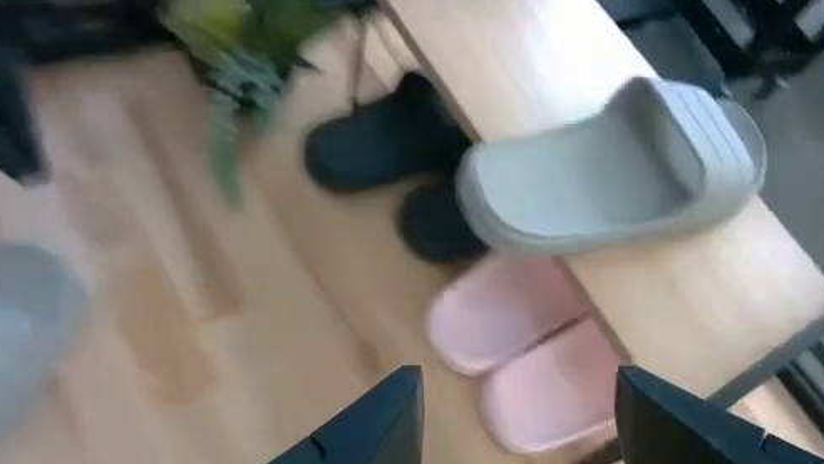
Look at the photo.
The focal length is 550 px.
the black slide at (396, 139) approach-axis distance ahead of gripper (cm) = 43.5
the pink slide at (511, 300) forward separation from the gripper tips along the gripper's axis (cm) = 35.0
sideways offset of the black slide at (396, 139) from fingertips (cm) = 9.3 to the left
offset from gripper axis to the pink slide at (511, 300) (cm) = 1.4 to the right, 11.5 down
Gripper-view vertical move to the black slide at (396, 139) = up
